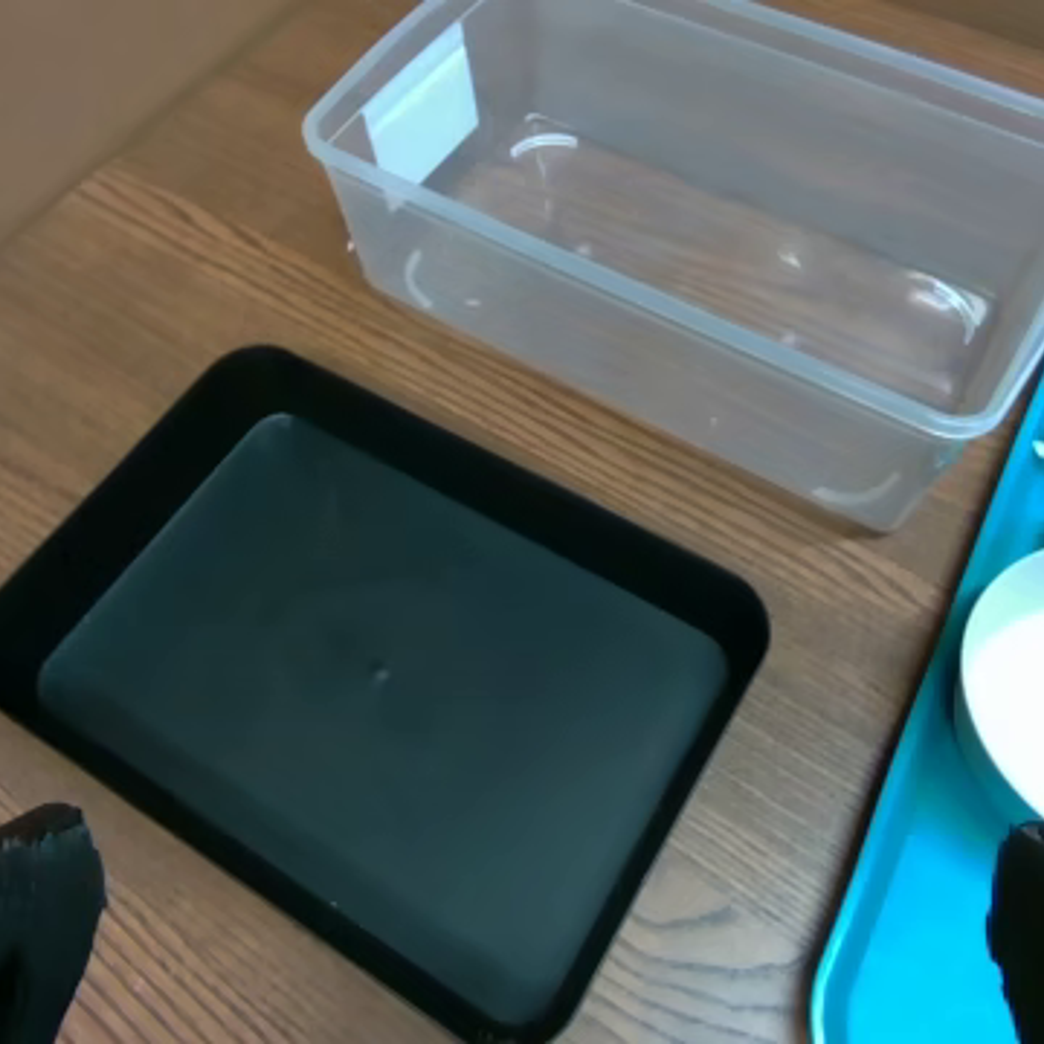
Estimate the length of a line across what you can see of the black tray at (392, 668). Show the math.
True size ≈ 27.2 cm
Edges: (64, 520), (662, 840)
Size in pixels = √((662 - 64)² + (840 - 520)²) = 678 px
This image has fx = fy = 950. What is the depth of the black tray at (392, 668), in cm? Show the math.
Depth = focal length × true size / size in pixels = 950 × 27.2 / 678 = 38.1 cm
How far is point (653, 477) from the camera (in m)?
0.433
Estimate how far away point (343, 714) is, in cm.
38.2
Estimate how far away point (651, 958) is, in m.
0.336
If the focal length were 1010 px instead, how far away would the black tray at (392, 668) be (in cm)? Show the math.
Depth = focal length × true size / size in pixels = 1010 × 27.2 / 678 = 40.5 cm
